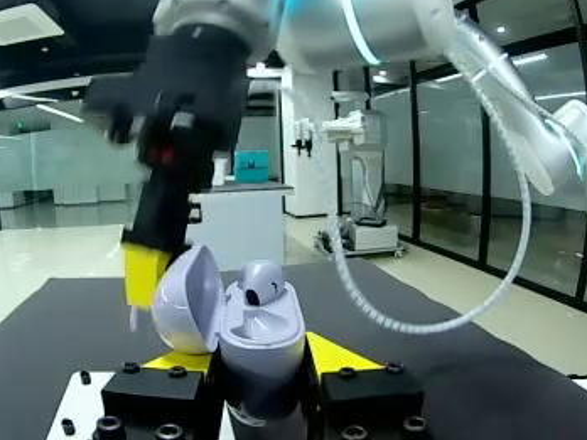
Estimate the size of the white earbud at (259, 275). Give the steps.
Real span ≈ 1.4 cm
Edge pixels: (255, 260), (268, 302)
Span in the image = √((268 - 255)² + (302 - 260)²) = 44 px
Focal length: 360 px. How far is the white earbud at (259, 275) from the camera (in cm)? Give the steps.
Depth = focal length · real span / span in the image = 360 · 1.4 / 44 = 11.5 cm
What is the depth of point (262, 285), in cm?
11.0
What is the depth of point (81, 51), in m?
3.87
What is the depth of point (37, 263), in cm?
288.5
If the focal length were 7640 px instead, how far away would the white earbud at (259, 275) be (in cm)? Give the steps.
Depth = focal length · real span / span in the image = 7640 · 1.4 / 44 = 243.1 cm
